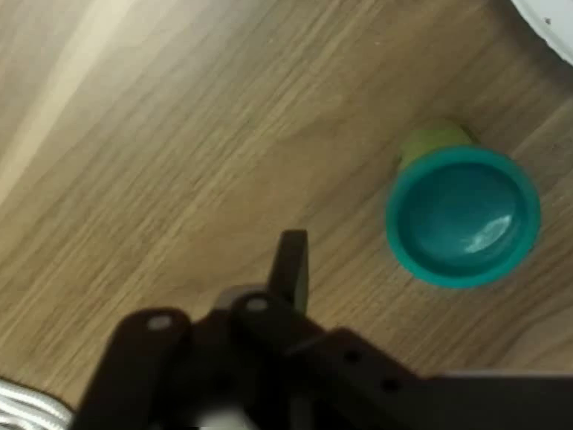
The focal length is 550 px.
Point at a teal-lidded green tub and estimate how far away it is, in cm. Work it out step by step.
Position in the image: (464, 217)
Endpoints: (397, 174), (524, 258)
Size in pixels = √((524 - 397)² + (258 - 174)²) = 152 px
Physical size ≈ 5.2 cm
Depth = focal length · physical size / size in pixels = 550 · 5.2 / 152 = 18.8 cm
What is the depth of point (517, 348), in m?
0.27
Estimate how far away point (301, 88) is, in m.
0.22
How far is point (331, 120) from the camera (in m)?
0.22
